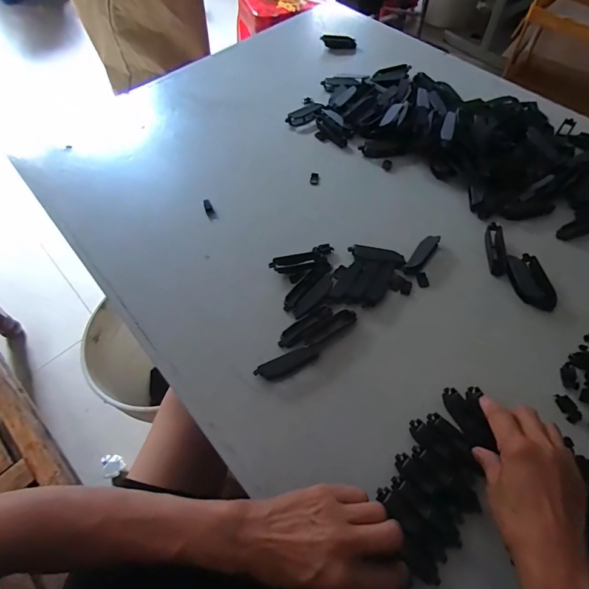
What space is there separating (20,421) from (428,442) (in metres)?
0.697

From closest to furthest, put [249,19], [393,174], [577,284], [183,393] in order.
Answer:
[183,393]
[577,284]
[393,174]
[249,19]

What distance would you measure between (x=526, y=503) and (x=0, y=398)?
0.843m

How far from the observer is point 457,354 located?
439 mm

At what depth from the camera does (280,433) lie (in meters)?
0.411

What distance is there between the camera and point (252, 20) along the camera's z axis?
3.891 feet

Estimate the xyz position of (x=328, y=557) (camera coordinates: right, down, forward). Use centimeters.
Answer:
(2.4, 18.9, 27.1)

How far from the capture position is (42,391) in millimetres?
1092

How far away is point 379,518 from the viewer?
290mm

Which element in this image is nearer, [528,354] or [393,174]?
[528,354]

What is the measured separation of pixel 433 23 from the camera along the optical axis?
1953mm

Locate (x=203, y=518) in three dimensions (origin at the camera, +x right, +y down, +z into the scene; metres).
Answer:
(-0.074, 0.180, 0.304)

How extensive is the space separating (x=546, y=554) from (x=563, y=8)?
189.3cm

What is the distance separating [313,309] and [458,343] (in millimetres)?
176

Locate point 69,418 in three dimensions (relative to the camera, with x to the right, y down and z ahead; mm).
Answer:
(-584, 321, 981)

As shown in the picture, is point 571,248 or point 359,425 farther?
point 571,248

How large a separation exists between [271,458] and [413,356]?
19.5 cm

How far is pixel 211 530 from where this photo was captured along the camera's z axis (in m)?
0.299

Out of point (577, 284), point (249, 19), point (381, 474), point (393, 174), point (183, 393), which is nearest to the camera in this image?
point (381, 474)

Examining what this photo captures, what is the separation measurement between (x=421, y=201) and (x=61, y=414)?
1.020 metres

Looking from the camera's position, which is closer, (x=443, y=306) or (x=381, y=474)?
(x=381, y=474)

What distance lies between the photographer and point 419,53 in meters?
0.763

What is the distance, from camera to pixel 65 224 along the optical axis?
22.67 inches
